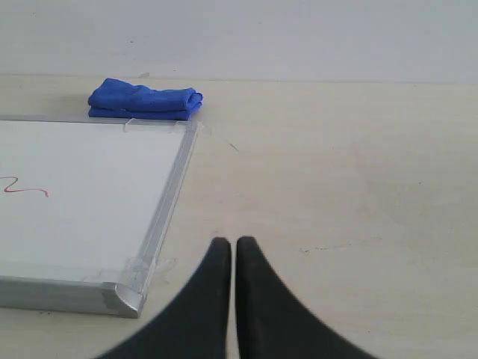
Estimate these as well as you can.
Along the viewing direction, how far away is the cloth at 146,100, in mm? 534 mm
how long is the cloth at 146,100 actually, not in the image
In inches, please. 6.4 in
